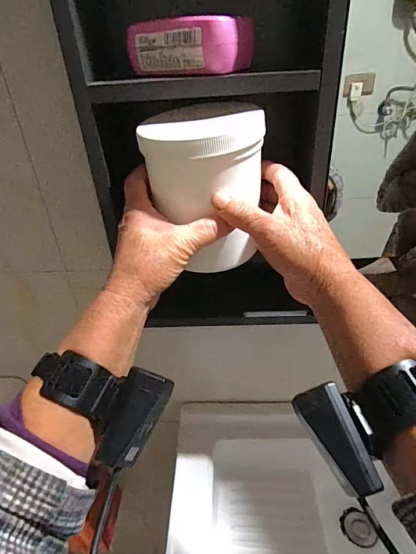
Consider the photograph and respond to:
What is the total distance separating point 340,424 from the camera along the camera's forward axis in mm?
239

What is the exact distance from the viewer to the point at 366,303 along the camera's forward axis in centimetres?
25.5

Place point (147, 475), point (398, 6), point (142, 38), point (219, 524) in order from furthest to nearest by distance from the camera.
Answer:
point (398, 6)
point (147, 475)
point (219, 524)
point (142, 38)

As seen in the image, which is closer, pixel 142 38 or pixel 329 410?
pixel 329 410

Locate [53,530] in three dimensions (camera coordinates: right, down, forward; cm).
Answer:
(-10.0, 16.4, 23.4)

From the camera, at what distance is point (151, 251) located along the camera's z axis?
0.990 feet

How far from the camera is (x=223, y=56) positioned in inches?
11.96

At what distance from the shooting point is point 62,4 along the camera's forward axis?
283 millimetres

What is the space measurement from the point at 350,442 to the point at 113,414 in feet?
0.541

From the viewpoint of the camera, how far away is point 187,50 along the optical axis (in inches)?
12.11

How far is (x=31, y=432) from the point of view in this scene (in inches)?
9.59

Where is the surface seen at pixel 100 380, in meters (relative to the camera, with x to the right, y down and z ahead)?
(-0.081, 0.078, 0.274)

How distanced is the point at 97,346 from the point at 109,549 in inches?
33.37

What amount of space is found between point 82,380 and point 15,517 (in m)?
0.087

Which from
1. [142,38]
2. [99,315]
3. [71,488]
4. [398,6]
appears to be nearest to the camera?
[71,488]

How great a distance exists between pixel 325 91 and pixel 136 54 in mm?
173

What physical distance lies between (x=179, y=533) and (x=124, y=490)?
1.477 feet

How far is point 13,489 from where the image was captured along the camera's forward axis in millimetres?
223

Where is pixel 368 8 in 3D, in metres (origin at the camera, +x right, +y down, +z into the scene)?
(0.623, -1.042, 1.405)

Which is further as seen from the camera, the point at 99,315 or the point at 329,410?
the point at 99,315

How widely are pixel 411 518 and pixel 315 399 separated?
0.081 metres

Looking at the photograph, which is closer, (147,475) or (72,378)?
(72,378)

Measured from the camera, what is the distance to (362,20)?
1.440 meters
